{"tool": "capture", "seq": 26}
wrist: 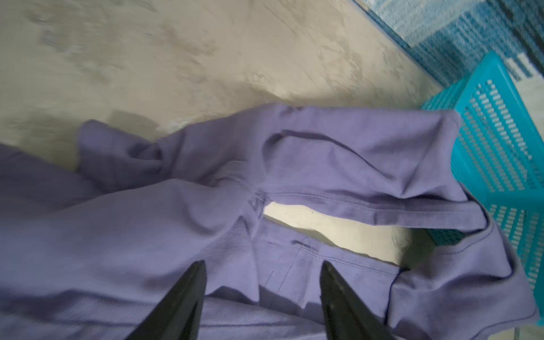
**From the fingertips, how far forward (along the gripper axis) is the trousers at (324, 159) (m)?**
0.178

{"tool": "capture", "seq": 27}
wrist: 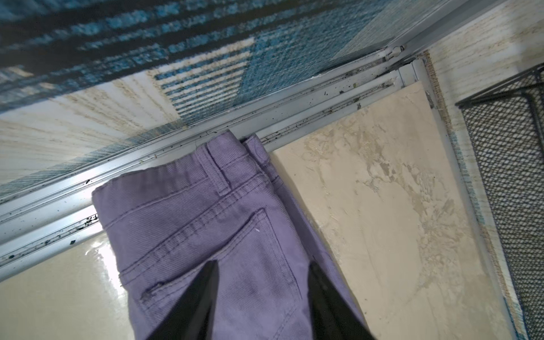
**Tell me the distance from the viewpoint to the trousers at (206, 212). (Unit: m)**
0.179

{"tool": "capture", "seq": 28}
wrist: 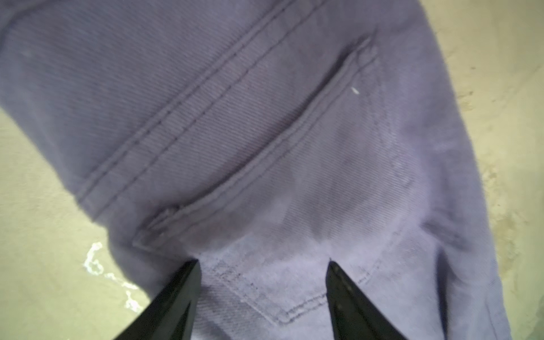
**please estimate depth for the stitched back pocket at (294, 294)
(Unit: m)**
0.129

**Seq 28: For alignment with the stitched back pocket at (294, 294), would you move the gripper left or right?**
right

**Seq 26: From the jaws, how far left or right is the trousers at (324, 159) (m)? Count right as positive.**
+0.089

